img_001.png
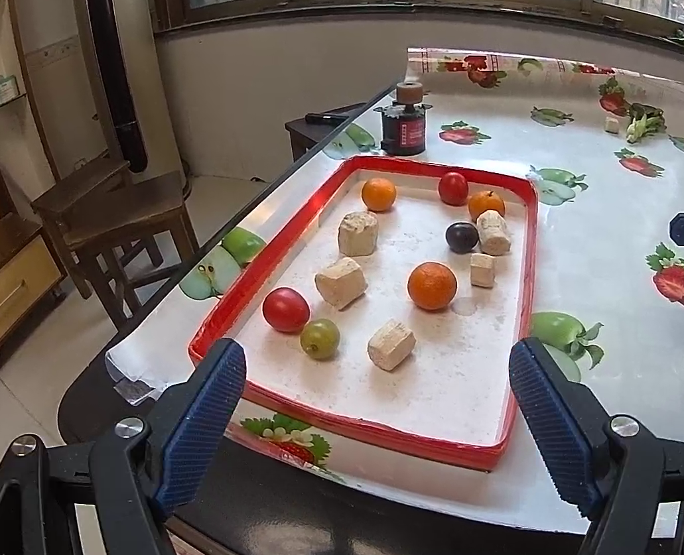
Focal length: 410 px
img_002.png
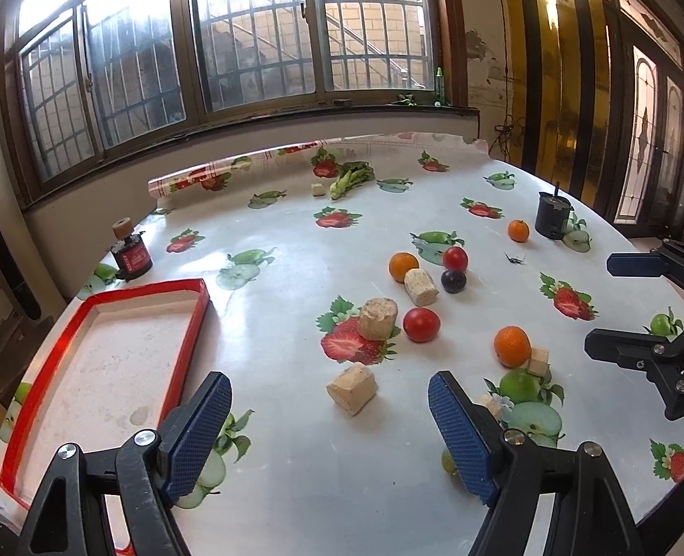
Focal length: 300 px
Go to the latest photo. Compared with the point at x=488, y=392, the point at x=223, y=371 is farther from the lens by 3.6 cm.
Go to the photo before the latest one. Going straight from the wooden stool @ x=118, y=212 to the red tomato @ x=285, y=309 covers 101.9 cm.
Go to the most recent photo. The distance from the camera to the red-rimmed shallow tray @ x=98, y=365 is 25.3 cm.
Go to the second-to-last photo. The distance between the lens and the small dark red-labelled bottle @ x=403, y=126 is 48.1 cm.
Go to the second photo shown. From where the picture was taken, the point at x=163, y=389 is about 23.3 cm away.
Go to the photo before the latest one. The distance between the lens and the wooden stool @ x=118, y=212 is 106.5 cm.
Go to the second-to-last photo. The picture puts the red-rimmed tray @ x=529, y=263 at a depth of 30.1 cm.
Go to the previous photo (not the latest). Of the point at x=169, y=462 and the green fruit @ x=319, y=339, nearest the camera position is the point at x=169, y=462.
